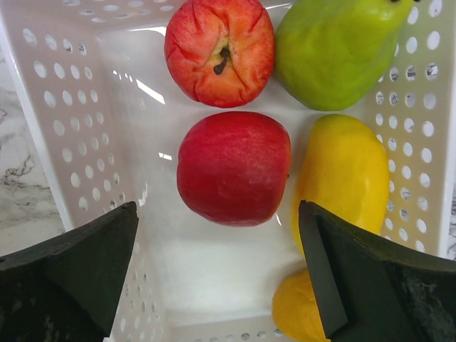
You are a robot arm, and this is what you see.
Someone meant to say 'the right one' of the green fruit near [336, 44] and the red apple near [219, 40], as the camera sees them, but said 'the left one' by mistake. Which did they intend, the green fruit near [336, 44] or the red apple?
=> the green fruit
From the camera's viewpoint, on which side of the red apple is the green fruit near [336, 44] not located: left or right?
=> left
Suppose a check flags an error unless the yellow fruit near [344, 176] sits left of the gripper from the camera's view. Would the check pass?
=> no
